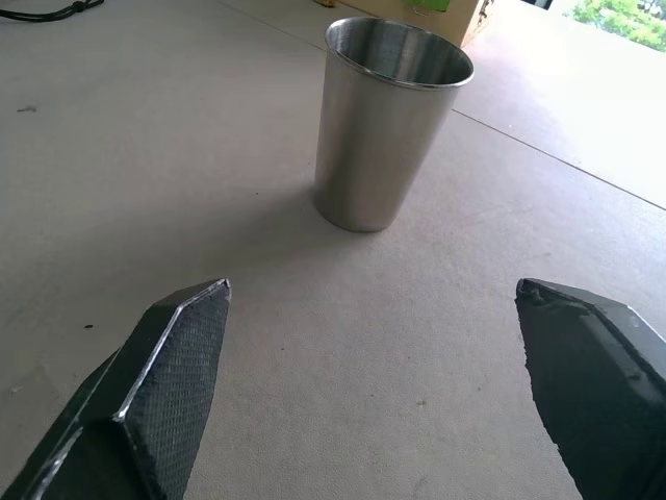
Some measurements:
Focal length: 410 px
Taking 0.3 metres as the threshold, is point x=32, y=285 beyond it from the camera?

No.

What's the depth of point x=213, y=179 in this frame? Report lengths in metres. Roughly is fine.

0.21 metres.

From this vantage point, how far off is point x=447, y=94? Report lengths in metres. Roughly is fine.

0.16 metres.

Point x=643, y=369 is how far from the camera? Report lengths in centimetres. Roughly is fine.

6 centimetres.

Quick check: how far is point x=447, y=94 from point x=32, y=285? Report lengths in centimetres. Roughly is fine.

17 centimetres.

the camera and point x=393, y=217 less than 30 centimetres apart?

Yes.

